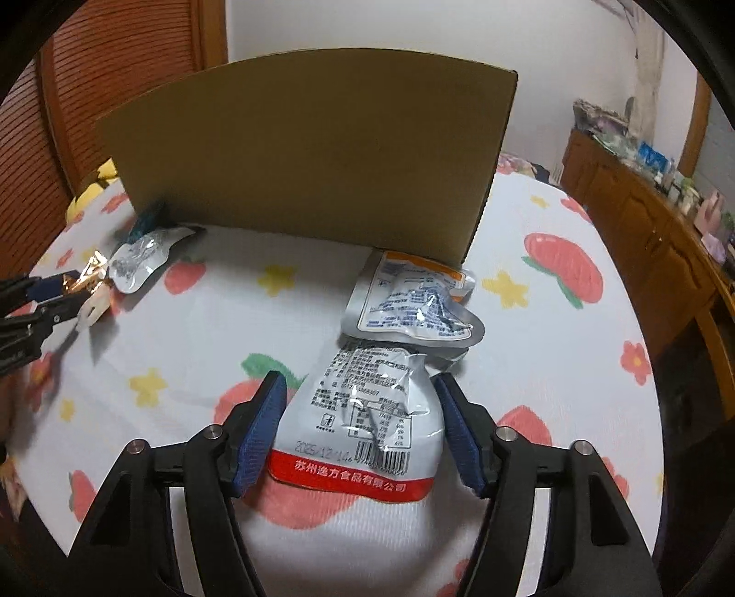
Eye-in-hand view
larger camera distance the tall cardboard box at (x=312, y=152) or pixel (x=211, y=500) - the tall cardboard box at (x=312, y=152)
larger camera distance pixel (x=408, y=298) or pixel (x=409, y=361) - pixel (x=408, y=298)
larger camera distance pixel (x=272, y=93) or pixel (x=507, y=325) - pixel (x=507, y=325)
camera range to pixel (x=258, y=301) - 15.5 cm
